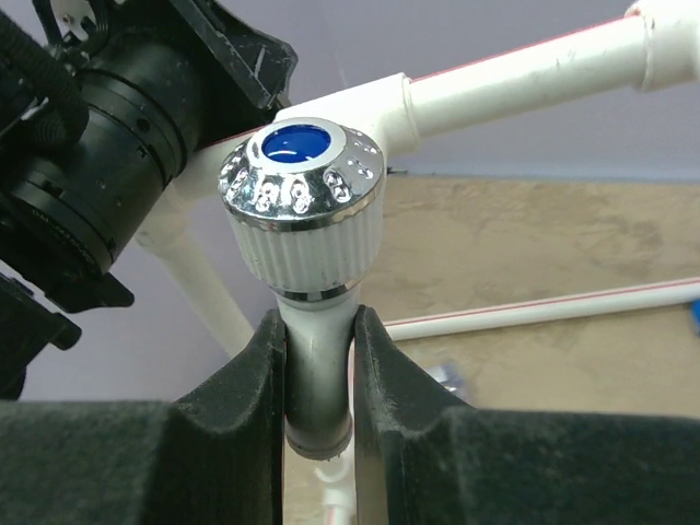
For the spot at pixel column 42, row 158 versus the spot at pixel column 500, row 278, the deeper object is the spot at pixel column 500, row 278.
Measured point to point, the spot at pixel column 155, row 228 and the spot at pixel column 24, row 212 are 9.9 centimeters apart.
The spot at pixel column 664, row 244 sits 57.8 centimeters from the camera.
